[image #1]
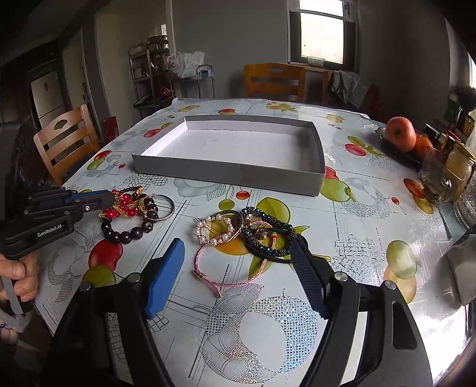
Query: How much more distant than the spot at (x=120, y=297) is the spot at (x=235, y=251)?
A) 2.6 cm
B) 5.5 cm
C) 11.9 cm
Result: C
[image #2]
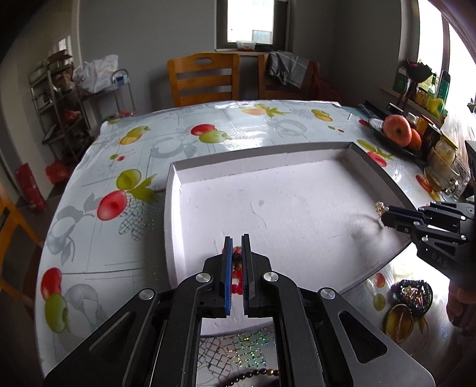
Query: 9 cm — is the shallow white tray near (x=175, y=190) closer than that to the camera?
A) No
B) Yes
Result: A
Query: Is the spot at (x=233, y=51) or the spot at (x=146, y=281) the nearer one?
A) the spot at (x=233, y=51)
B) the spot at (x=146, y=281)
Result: B
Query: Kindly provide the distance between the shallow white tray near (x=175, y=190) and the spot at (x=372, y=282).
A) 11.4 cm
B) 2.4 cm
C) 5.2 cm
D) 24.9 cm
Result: D
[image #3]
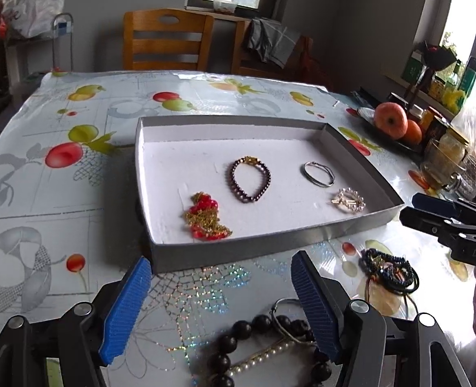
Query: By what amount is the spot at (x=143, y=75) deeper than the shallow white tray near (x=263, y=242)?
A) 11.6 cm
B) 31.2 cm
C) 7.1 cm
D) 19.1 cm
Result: B
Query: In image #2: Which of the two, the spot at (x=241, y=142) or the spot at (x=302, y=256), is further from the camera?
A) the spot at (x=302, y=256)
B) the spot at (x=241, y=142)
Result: B
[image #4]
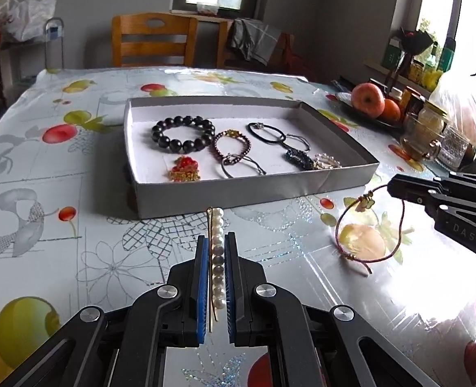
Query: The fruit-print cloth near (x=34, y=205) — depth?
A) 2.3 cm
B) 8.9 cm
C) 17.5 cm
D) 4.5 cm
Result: C
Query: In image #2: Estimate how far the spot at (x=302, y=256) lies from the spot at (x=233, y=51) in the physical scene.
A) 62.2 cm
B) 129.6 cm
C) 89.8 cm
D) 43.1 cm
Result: B
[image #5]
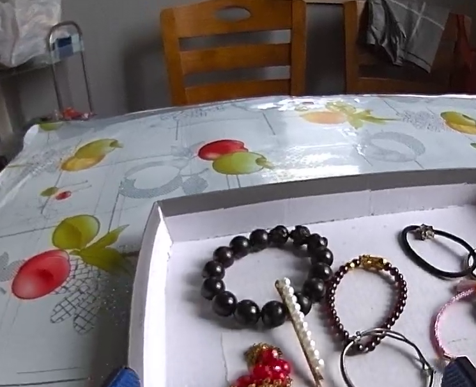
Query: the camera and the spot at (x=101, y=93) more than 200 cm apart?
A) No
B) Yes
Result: A
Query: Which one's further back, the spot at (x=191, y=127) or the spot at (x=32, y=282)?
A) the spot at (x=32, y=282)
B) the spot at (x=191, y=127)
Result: B
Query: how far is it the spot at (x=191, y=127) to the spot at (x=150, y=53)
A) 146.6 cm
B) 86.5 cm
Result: B
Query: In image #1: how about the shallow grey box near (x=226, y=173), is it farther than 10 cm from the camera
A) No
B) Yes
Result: B
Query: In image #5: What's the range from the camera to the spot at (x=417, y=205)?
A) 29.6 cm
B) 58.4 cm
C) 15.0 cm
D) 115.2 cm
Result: A
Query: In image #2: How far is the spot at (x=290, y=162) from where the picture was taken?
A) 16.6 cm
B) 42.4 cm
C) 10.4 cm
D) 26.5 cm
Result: D
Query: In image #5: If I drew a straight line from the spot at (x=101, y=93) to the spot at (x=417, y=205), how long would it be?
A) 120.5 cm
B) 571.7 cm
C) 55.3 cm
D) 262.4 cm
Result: A
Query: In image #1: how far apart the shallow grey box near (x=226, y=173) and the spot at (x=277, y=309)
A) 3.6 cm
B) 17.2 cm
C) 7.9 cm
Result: B
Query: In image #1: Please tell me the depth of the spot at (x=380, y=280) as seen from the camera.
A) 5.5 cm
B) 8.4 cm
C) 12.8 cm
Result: C
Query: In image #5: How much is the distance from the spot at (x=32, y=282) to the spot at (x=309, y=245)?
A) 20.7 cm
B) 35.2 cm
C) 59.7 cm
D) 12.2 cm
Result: A
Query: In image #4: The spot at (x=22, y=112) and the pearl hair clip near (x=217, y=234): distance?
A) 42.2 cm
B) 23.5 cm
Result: A
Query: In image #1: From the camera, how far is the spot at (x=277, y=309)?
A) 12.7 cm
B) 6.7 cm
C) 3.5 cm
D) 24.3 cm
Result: A
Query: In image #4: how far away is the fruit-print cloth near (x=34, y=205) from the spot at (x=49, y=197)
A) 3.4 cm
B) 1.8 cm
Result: B
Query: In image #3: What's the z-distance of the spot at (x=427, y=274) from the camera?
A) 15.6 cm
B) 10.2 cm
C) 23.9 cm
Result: C
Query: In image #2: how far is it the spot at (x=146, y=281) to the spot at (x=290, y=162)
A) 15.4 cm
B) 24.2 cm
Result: B
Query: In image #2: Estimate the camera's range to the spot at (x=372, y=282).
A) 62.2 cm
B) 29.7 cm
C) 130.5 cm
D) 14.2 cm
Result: D
